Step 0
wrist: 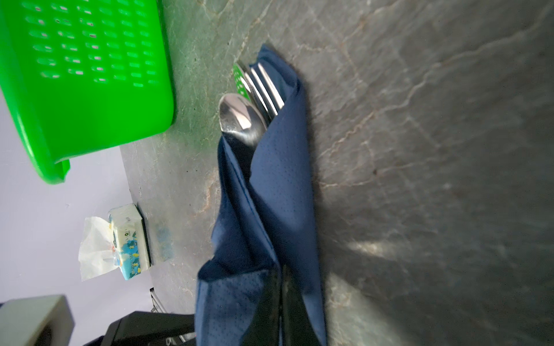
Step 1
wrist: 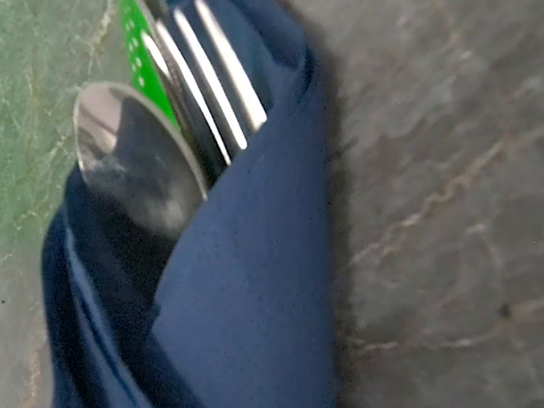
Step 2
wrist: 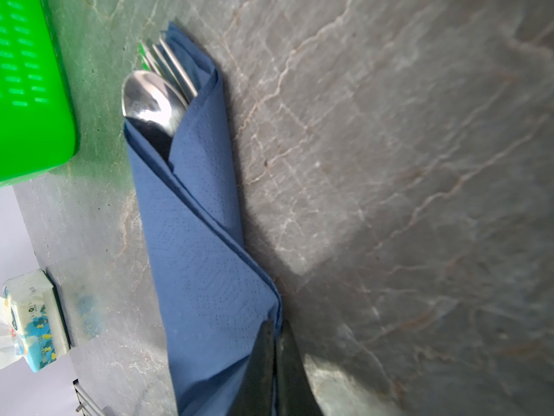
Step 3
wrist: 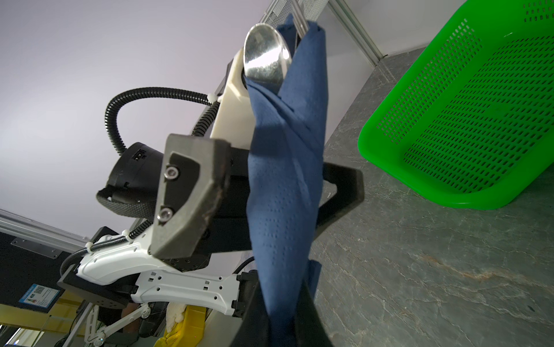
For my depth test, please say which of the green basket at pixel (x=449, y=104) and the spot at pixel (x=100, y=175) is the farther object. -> the spot at pixel (x=100, y=175)
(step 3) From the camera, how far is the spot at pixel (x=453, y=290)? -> about 27.1 centimetres
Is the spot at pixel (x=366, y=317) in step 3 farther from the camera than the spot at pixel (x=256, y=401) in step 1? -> yes
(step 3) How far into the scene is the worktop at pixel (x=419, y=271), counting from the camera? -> about 31.0 centimetres
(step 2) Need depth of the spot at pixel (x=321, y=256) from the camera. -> about 8.4 centimetres
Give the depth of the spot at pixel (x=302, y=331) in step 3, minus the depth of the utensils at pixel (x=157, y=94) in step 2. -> -3.5 centimetres
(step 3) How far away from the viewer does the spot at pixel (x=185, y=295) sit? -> about 35.8 centimetres
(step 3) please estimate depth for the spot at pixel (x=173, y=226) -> about 8.9 centimetres
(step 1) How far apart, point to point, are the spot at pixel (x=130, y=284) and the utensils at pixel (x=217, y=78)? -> about 4.1 centimetres
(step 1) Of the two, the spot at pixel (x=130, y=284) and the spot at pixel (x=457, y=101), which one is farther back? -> the spot at pixel (x=130, y=284)
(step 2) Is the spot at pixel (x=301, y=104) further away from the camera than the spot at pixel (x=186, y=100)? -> no
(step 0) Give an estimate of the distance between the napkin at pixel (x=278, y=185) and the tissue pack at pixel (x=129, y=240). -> about 50.7 centimetres
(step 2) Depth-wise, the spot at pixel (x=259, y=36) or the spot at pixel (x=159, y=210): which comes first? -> the spot at pixel (x=259, y=36)
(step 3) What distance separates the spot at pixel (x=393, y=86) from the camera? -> about 57.6 centimetres
